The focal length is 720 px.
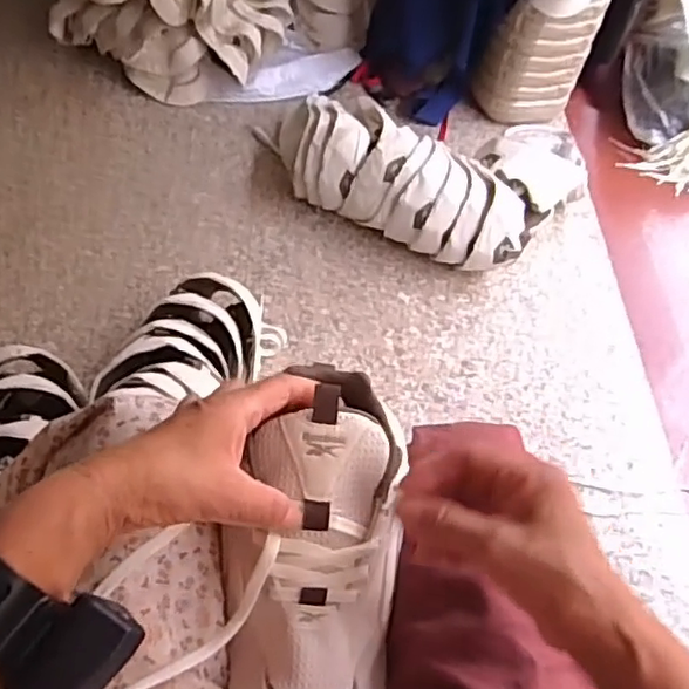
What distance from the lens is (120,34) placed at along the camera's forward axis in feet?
4.215

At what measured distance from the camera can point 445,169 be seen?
42.73 inches

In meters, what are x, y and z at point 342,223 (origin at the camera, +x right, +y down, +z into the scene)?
(-0.004, -0.201, 1.207)

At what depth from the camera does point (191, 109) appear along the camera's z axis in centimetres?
135.3

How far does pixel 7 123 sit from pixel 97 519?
1153 mm

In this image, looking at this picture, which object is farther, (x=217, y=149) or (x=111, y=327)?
(x=217, y=149)

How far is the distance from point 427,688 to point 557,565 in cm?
13.1

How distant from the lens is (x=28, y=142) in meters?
1.245

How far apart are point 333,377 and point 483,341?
0.645 meters

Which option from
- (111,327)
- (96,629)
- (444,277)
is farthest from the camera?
(444,277)

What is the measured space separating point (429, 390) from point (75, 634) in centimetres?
75.3

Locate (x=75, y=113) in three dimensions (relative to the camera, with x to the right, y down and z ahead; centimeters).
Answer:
(-49.2, -42.0, 131.0)

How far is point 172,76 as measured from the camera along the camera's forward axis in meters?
1.325

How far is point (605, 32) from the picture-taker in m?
1.362

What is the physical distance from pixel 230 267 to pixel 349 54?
0.594 meters

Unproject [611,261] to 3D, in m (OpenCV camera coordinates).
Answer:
(0.444, -0.136, 1.223)

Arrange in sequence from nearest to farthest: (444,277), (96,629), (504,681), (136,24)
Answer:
1. (96,629)
2. (504,681)
3. (444,277)
4. (136,24)

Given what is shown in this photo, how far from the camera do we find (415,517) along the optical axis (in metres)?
0.380

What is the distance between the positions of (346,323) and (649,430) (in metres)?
0.464

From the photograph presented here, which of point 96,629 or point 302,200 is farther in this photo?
point 302,200

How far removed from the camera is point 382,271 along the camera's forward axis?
1.153 meters

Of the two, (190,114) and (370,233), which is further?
(190,114)

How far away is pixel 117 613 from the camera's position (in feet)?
1.040
